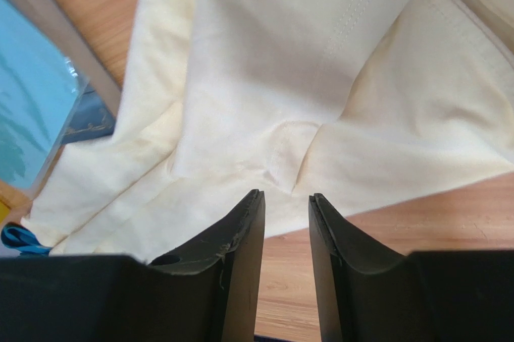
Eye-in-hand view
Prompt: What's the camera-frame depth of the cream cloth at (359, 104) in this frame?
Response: about 20.4 centimetres

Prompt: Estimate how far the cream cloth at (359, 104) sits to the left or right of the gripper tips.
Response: 4.6 centimetres to the right

